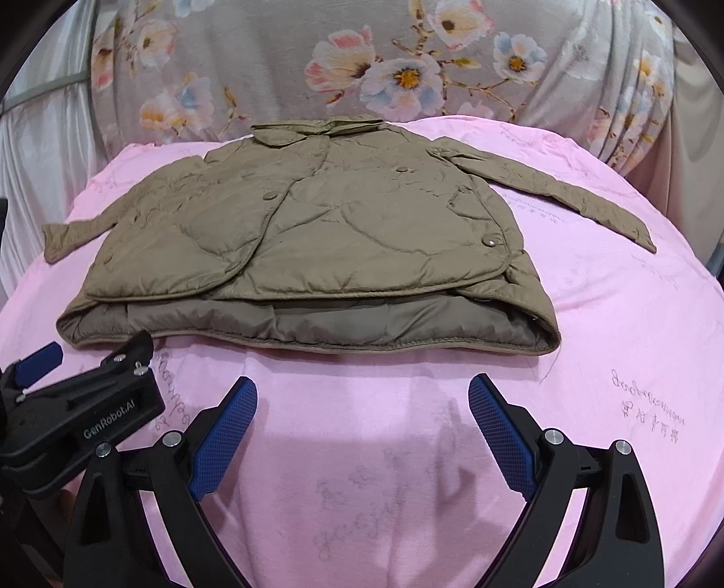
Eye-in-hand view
Give the depth of the spot at (550,337) relative to the camera. Round it. Write numbers in words. -> Five inches.
Give the depth of the spot at (586,212) relative to the camera. Round it. Write numbers in words. -> Twelve inches.
Give the depth of the spot at (451,172) relative to the camera. Round it. Write numbers in words. -> Eleven inches.
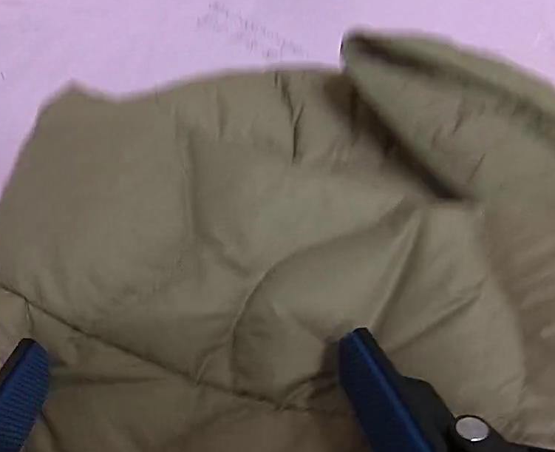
Give the depth of the spot at (100,54) relative to the camera. Round it. Write numbers in words. -> Ten inches.
Give the depth of the spot at (134,424) relative to the camera. Round it. Write numbers in words. -> Four inches.
Give the depth of the spot at (303,137) relative to the camera. Round it. Write numbers in words. -> Seven inches.
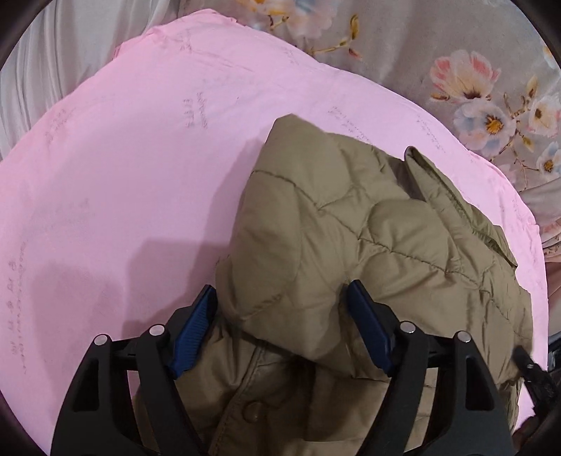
Give the depth of the spot at (121,328) relative to the camera. Round it. Write numbers in words. -> Four inches.
Give the depth of the spot at (368,237) relative to the camera. Round it. Write numbers in words. -> Five inches.
Give the depth of the spot at (295,292) relative to the camera. Round it. Write numbers in words. -> Four inches.
